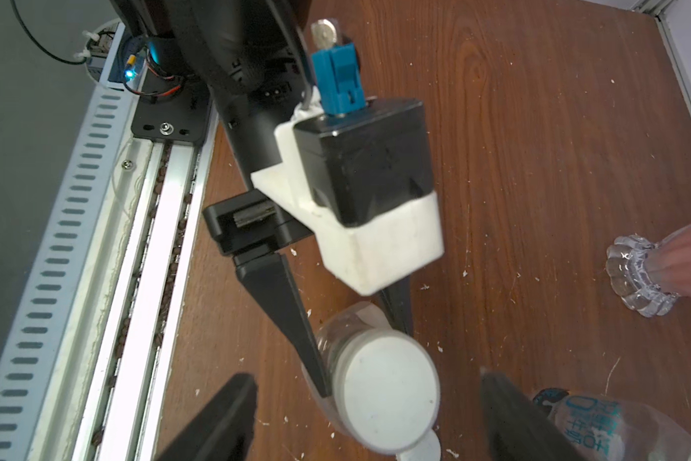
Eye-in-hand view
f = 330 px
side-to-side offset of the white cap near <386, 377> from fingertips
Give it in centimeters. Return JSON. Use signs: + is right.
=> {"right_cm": 1.3}
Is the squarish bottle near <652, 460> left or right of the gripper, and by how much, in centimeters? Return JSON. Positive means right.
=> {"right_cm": 19.3}
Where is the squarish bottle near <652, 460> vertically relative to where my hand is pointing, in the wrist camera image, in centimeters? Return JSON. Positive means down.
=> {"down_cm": 15.1}
